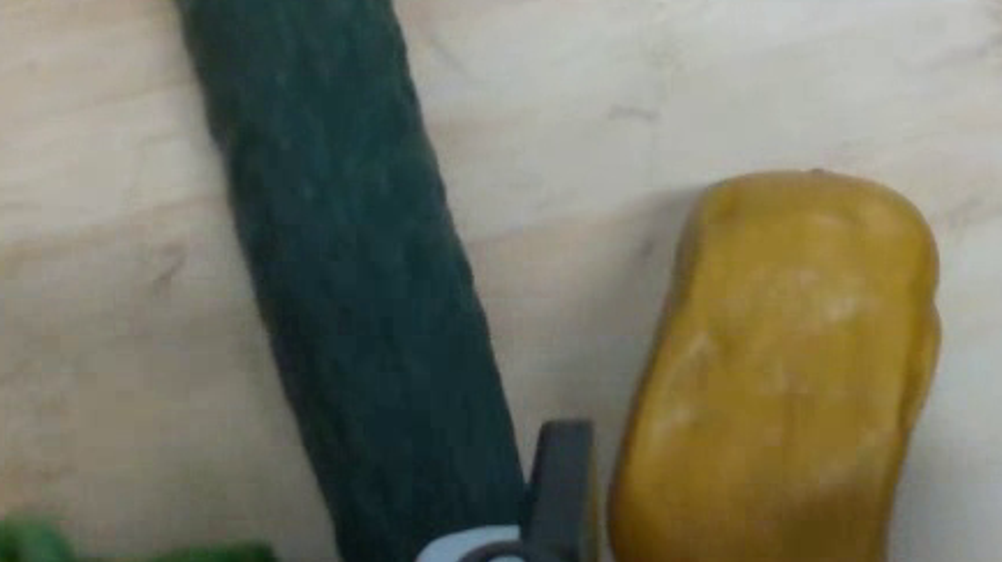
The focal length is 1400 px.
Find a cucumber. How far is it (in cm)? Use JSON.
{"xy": [327, 181], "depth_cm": 25.5}
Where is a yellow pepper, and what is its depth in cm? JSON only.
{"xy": [783, 415], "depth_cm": 24.1}
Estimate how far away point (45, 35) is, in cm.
29.9
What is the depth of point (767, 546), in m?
0.237
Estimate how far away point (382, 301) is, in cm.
25.4
